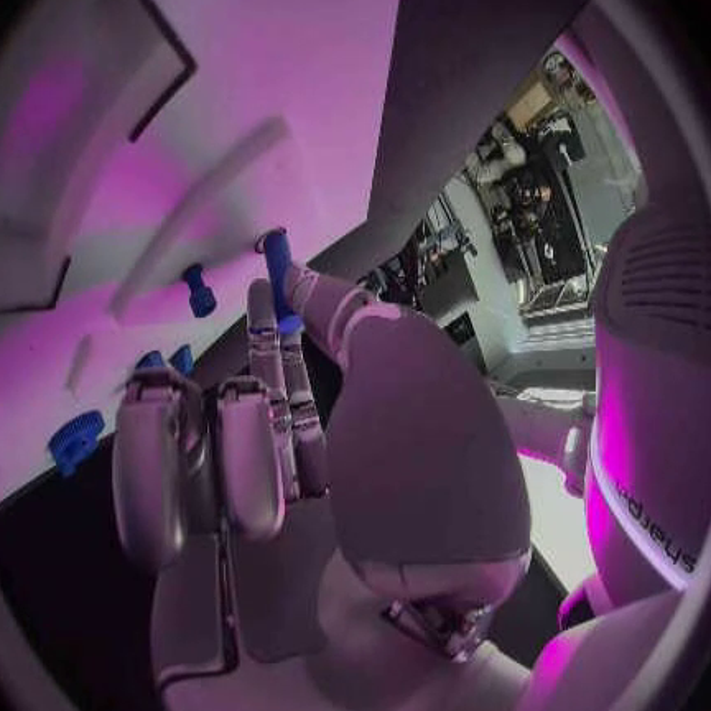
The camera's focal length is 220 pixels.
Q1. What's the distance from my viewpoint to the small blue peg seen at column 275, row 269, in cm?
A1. 11.9

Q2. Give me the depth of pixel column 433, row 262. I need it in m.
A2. 1.461

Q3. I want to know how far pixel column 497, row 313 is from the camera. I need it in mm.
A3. 2739

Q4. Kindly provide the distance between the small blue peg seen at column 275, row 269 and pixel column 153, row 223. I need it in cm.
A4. 6.9

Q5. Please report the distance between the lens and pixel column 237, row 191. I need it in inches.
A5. 3.1

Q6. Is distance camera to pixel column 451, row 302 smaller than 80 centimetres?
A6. no

